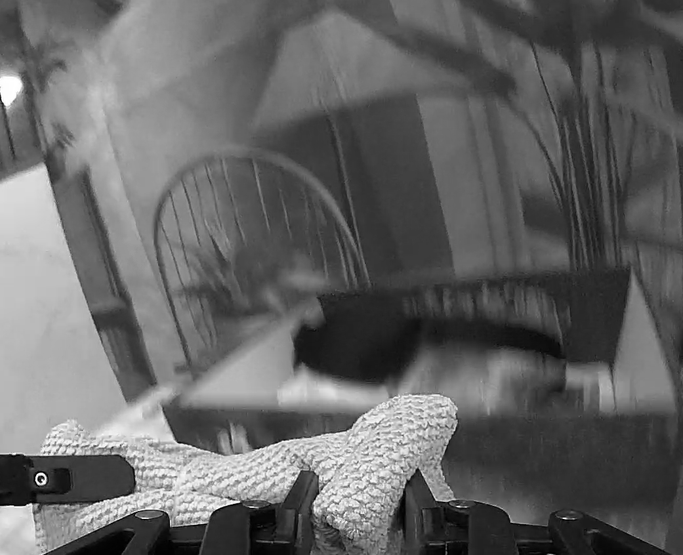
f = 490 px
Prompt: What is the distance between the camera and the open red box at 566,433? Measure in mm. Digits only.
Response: 187

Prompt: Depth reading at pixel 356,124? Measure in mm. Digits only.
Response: 571

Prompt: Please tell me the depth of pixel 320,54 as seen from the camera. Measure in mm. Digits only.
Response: 561

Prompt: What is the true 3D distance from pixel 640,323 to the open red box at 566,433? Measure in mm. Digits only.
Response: 152

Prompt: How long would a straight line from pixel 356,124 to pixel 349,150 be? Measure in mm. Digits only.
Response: 35

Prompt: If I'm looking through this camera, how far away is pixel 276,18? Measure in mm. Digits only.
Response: 573

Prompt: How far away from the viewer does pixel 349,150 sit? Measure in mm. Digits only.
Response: 586

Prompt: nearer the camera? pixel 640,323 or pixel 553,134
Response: pixel 640,323

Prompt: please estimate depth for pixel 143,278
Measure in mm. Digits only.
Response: 878

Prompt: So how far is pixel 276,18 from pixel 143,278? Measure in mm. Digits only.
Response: 534

